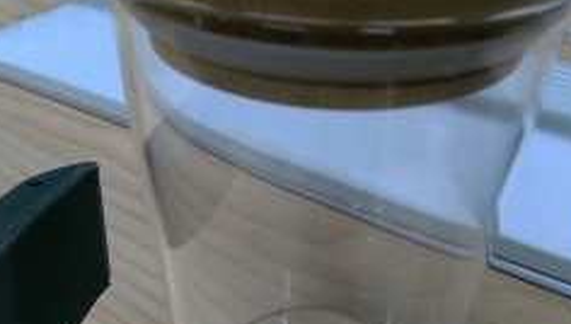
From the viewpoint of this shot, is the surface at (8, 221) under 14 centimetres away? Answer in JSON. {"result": true}
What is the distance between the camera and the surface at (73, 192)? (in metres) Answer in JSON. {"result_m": 0.08}
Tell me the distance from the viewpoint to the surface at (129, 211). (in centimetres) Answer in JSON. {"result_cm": 21}
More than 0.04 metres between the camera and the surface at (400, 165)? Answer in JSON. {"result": true}
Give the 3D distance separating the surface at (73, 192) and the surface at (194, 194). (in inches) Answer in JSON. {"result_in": 1}
